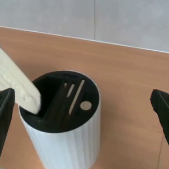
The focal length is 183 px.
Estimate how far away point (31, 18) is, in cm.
80.9
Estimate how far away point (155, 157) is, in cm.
43.6
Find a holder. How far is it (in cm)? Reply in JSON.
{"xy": [62, 135], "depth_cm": 29.6}
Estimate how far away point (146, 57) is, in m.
0.675
